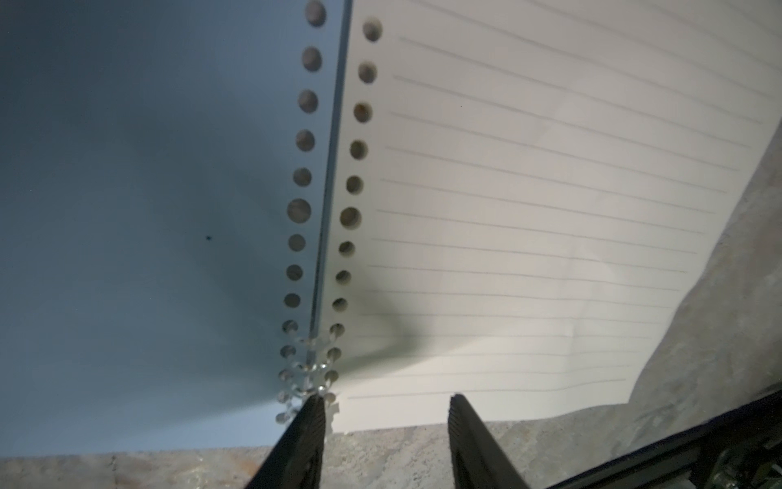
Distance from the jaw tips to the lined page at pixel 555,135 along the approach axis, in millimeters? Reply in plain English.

The along-axis distance from the fingertips to the lined page at pixel 555,135 works out to 42 mm.

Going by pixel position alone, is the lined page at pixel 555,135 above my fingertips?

Yes.

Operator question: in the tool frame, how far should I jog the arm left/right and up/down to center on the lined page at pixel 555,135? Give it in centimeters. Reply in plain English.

The alignment correction needed for the lined page at pixel 555,135 in the gripper's frame is 6.0 cm right and 7.8 cm up.

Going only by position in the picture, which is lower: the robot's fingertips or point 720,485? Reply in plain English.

In the picture, point 720,485 appears lower than the robot's fingertips.

